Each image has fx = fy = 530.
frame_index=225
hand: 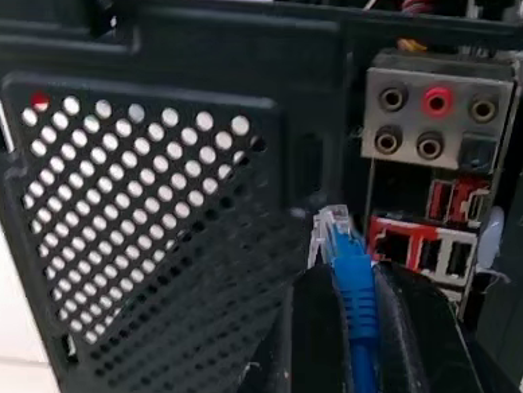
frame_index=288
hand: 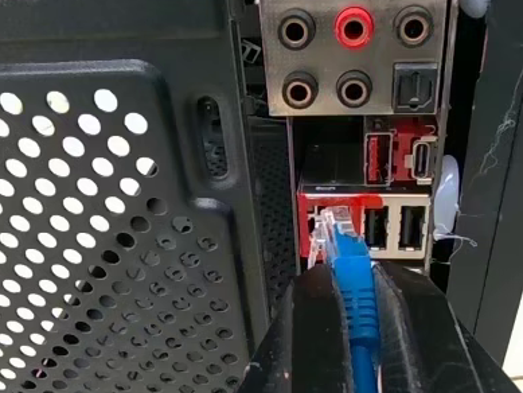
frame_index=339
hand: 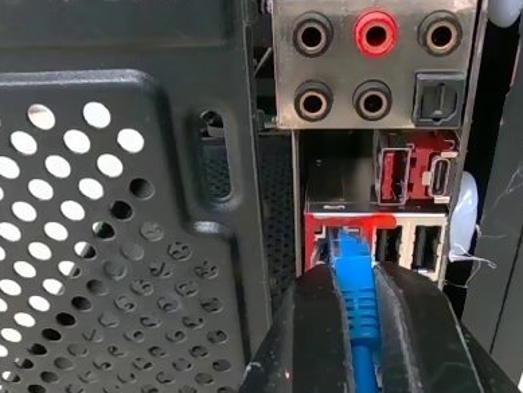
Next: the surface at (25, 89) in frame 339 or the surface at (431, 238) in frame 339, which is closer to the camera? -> the surface at (25, 89) in frame 339
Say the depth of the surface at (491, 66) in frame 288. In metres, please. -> ~0.107 m
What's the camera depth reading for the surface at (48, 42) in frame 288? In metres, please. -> ~0.113 m
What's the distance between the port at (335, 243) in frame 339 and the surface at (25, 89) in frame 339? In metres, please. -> ~0.069 m
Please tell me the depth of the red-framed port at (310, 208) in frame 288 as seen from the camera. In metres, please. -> ~0.133 m
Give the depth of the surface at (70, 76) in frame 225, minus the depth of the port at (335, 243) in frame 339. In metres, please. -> 0.040 m
